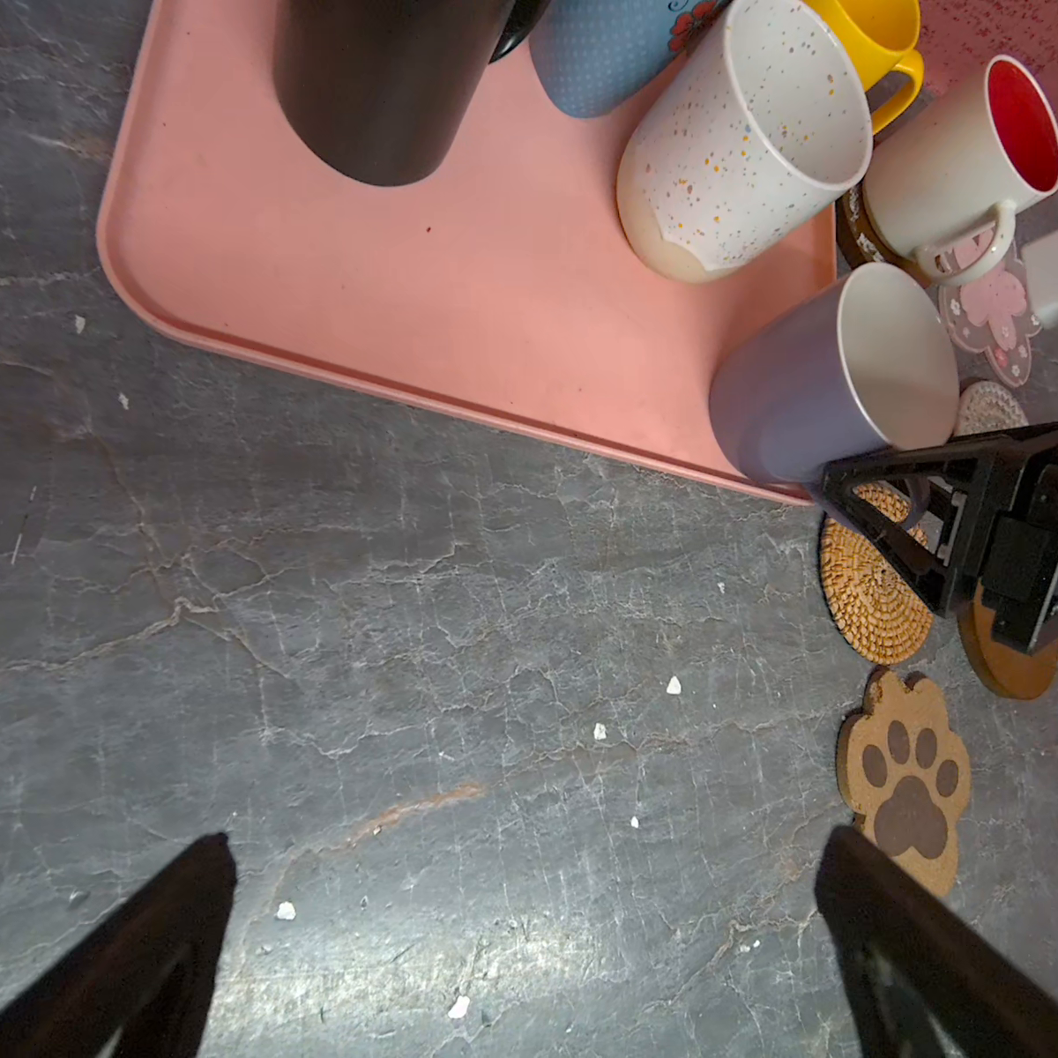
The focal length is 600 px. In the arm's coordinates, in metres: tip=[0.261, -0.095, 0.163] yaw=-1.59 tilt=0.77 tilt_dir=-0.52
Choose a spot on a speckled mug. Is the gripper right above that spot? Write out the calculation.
Speckled mug: at (753, 141)
Spot straight below the gripper: (348, 740)
Error right in the picture ≈ 0.133 m
Error up in the picture ≈ 0.223 m
Picture right, in the arm's axes = (cos(yaw), sin(yaw)) = (cos(-1.59), sin(-1.59)) = (-0.019, -1.000)
Picture up, in the arm's axes = (-sin(yaw), cos(yaw)) = (1.000, -0.019)
Move = error right × picture right + error up × picture up = 0.133 × (-0.019, -1.000) + 0.223 × (1.000, -0.019) = (0.220, -0.137) m
Target = tip + move = (0.261, -0.095) + (0.220, -0.137) = (0.481, -0.232) m
Distance to move = √(0.220² + (-0.137)²) = 0.259 m
Lined up (within 0.02 m)? 0.259 ≥ 0.02, so no
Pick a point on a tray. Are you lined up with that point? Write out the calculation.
Tray: at (465, 292)
Spot straight below the gripper: (348, 740)
Error right in the picture ≈ 0.042 m
Error up in the picture ≈ 0.187 m
Picture right, in the arm's axes = (cos(yaw), sin(yaw)) = (cos(-1.59), sin(-1.59)) = (-0.019, -1.000)
Picture up, in the arm's axes = (-sin(yaw), cos(yaw)) = (1.000, -0.019)
Move = error right × picture right + error up × picture up = 0.042 × (-0.019, -1.000) + 0.187 × (1.000, -0.019) = (0.186, -0.046) m
Target = tip + move = (0.261, -0.095) + (0.186, -0.046) = (0.447, -0.141) m
Distance to move = √(0.186² + (-0.046)²) = 0.192 m
Lined up (within 0.02 m)? 0.192 ≥ 0.02, so no
